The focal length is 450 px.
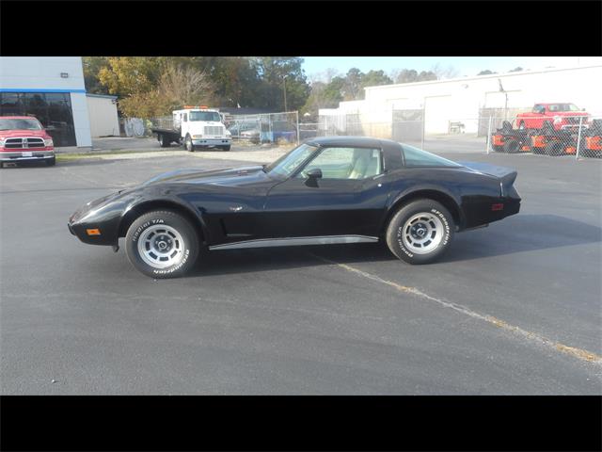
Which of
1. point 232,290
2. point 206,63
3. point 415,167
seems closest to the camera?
point 232,290

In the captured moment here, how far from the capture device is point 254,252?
5586mm

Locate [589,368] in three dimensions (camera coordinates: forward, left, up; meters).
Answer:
(2.99, -1.92, -0.95)

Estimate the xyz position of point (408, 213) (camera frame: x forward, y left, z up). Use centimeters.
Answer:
(496, -119, 14)

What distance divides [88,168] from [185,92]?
28.8 metres

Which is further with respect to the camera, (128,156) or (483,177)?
(128,156)

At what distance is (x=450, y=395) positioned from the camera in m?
2.71

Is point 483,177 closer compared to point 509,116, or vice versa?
point 483,177

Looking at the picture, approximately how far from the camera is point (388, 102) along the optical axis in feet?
156

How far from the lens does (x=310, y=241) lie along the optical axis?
490 centimetres

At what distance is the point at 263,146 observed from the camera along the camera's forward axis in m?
27.2

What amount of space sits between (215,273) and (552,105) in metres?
21.6

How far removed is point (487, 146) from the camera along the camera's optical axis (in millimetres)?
19109

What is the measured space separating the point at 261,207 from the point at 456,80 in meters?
42.1

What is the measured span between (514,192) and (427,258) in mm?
1381

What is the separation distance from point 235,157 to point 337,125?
10.6 m

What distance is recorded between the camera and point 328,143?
5129 mm

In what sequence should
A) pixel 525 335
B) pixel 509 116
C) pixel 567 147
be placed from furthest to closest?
1. pixel 509 116
2. pixel 567 147
3. pixel 525 335

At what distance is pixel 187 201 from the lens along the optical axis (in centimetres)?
456

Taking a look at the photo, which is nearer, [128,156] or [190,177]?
[190,177]

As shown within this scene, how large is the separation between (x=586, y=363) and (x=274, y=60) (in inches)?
2969

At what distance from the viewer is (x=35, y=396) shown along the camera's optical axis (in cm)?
271

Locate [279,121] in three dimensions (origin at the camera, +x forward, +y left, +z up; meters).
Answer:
(28.16, 1.33, 6.53)
